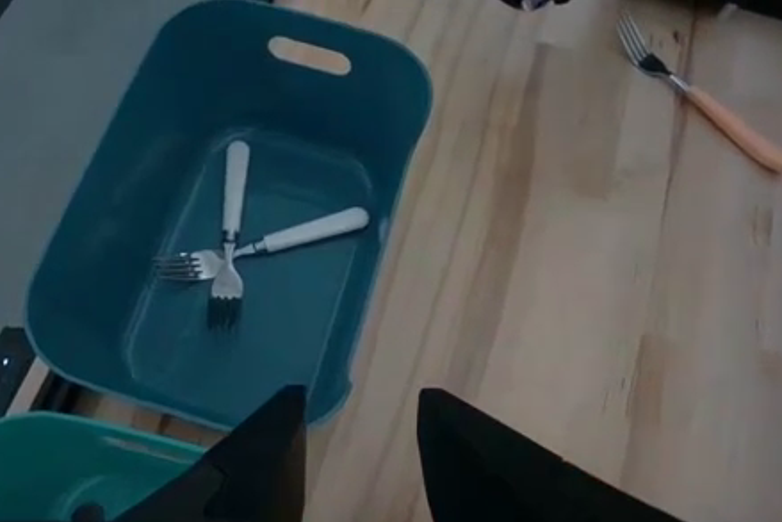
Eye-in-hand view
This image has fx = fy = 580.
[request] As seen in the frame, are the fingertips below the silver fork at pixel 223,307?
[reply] yes
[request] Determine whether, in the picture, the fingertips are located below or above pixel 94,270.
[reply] below
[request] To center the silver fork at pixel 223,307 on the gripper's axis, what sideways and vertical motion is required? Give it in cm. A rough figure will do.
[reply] 8 to the left and 8 down
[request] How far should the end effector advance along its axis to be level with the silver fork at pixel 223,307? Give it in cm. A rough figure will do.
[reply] 31
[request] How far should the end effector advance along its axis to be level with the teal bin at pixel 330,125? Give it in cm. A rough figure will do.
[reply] 40
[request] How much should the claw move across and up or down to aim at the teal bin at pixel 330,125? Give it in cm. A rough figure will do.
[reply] 0 to the left and 4 up
